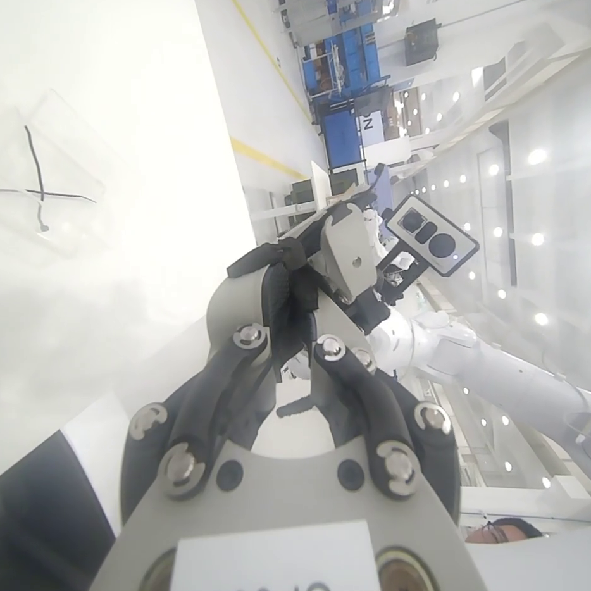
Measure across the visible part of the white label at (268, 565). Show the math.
Physical span ~ 3.3 cm
Opposite edges: (175, 565), (375, 565)
Apparent span = 375 - 175 = 200 px
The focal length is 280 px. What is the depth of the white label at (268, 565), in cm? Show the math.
Distance from the camera = focal length * physical span / apparent span = 280 * 3.3 / 200 = 4.6 cm
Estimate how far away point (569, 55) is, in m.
4.007
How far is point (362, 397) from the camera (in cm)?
7.5
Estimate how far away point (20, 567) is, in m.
0.442
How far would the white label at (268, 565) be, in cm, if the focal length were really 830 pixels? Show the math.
Distance from the camera = focal length * physical span / apparent span = 830 * 3.3 / 200 = 13.7 cm
